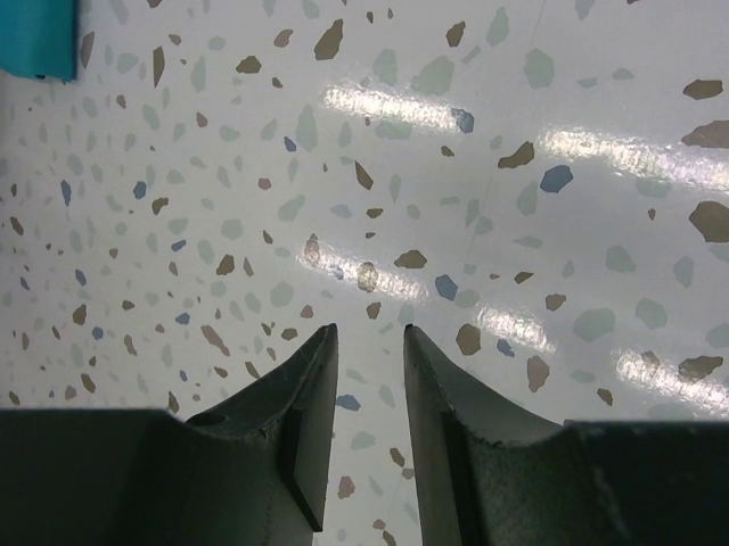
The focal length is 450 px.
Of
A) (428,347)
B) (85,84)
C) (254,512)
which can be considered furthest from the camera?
(85,84)

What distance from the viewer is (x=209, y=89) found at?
0.968 ft

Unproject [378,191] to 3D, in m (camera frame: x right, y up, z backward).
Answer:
(0.003, 0.052, -0.262)

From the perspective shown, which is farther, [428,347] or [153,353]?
[153,353]

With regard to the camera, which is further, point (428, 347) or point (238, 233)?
point (238, 233)

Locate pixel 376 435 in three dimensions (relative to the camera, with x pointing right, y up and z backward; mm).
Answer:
(2, -103, -296)

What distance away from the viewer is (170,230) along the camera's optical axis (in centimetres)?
33.4

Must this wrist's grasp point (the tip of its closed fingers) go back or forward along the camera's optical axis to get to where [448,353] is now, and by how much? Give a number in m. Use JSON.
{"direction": "forward", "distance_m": 0.115}

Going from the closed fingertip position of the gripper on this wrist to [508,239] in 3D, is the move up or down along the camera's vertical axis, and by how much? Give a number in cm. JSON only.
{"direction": "up", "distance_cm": 3.9}

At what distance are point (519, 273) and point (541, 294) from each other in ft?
0.051

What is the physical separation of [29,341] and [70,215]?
158 millimetres

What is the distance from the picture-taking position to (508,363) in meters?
0.251

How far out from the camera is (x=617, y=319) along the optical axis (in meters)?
0.224

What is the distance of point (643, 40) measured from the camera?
19.7 centimetres

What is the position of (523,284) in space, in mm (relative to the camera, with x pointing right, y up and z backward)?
(80, -3, -239)

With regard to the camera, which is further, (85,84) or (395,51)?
(85,84)

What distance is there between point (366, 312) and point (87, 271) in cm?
26.5

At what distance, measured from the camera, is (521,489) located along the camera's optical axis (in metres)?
0.042

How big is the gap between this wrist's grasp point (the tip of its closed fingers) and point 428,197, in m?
0.124

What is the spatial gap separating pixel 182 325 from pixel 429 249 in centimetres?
21.0

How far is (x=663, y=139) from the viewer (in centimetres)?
20.1

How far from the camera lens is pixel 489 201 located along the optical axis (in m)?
0.238

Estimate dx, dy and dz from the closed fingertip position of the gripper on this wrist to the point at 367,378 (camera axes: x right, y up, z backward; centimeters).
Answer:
(-0.3, -4.6, -14.1)

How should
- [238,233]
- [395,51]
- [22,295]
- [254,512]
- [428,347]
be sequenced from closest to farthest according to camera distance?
[254,512] < [428,347] < [395,51] < [238,233] < [22,295]

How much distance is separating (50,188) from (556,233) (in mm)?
406

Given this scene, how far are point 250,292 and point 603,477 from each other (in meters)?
0.303

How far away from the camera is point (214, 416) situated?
0.073 metres
